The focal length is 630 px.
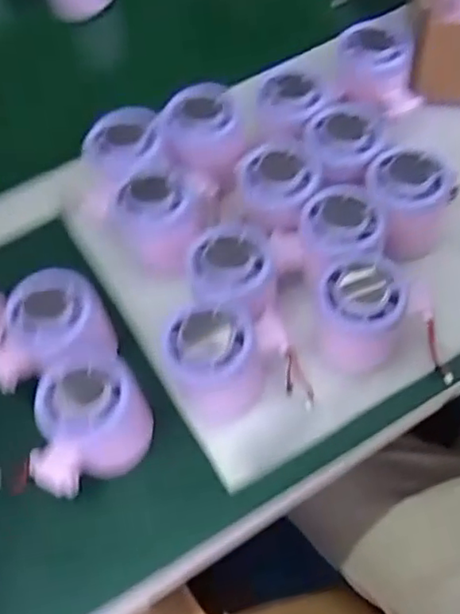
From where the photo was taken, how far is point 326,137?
456 millimetres

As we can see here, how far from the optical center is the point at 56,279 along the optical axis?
425 mm

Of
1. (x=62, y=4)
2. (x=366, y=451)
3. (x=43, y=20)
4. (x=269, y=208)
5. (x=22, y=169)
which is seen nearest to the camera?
(x=366, y=451)

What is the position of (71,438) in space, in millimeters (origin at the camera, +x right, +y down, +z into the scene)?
(-90, 76, 366)

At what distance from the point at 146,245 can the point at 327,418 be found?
180 mm

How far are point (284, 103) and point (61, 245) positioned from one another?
0.649 ft

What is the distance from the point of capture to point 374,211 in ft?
1.363

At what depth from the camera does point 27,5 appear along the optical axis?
34.76 inches

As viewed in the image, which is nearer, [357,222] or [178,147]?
[357,222]

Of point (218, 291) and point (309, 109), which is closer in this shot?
point (218, 291)

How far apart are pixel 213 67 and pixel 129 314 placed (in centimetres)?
54.0

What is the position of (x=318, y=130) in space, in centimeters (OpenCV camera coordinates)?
(6.3, -11.8, 45.9)

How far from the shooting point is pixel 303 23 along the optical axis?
921mm

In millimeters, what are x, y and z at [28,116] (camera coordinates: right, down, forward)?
(-259, -242, 932)

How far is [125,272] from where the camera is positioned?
483 mm

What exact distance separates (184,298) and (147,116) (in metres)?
0.134

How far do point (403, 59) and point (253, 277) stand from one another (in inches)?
8.73

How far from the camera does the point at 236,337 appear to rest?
37.0 cm

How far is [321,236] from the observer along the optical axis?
407mm

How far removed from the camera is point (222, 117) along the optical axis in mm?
475

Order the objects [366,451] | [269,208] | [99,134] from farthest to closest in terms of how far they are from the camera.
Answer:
[99,134]
[269,208]
[366,451]

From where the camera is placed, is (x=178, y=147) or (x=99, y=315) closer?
(x=99, y=315)

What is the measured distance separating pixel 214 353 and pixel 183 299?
11.7cm
